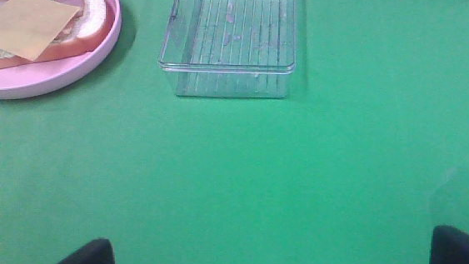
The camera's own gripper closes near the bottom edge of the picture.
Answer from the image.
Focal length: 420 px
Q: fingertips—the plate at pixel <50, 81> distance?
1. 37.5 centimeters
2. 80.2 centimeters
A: 1.
